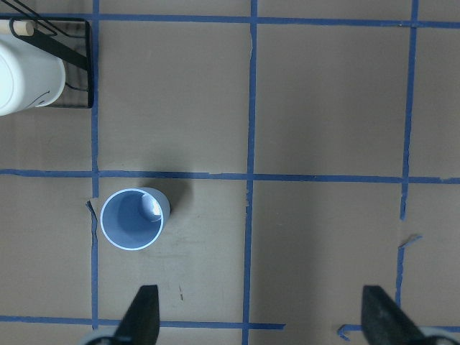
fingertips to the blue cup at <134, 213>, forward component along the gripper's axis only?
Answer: 348 millimeters.
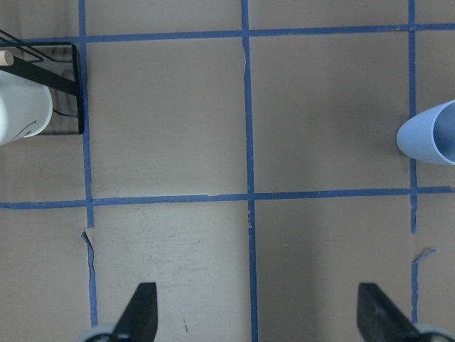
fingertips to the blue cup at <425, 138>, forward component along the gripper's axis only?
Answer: 246 millimeters.
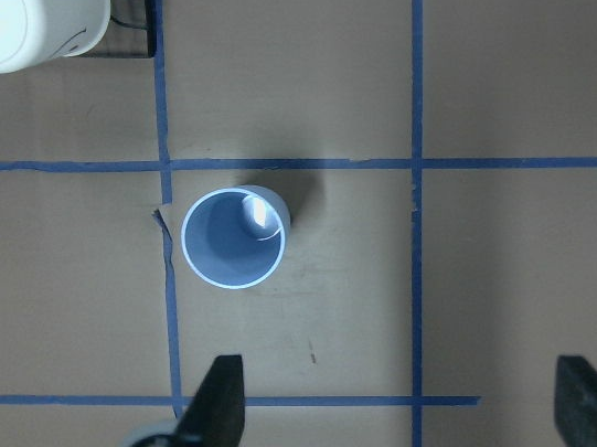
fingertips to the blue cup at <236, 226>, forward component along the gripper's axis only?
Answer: 331 millimeters.
